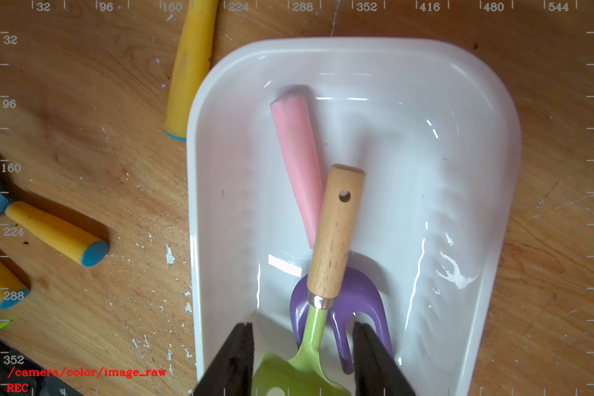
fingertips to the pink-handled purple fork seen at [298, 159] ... 10.6 centimetres
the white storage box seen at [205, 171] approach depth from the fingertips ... 8.5 centimetres
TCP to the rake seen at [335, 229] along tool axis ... 6.7 centimetres
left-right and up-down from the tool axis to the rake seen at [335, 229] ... right by 1.5 centimetres; up by 0.3 centimetres
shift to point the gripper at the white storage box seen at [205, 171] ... left by 6.6 centimetres; up by 3.1 centimetres
